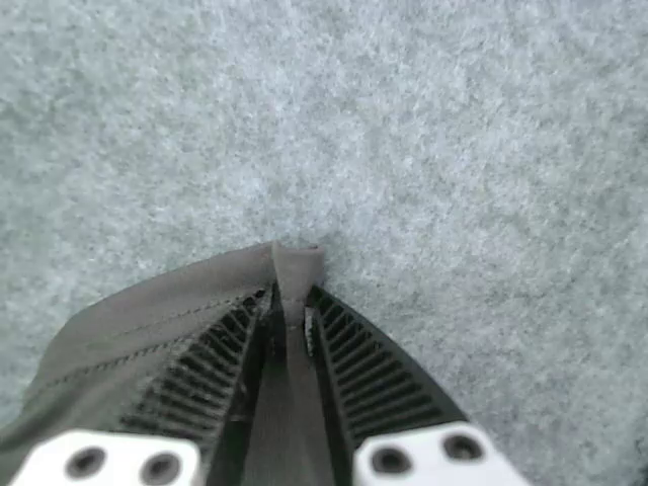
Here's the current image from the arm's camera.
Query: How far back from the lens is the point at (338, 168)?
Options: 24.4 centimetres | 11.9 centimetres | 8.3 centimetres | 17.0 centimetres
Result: 11.9 centimetres
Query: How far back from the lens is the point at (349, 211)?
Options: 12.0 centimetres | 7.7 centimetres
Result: 12.0 centimetres
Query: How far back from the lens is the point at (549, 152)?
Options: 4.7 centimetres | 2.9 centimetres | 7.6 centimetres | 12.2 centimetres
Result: 12.2 centimetres
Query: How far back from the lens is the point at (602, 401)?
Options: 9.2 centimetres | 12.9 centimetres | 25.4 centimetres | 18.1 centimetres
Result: 12.9 centimetres
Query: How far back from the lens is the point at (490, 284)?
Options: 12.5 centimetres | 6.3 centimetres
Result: 12.5 centimetres
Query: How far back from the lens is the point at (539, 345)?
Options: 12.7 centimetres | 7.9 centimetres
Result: 12.7 centimetres
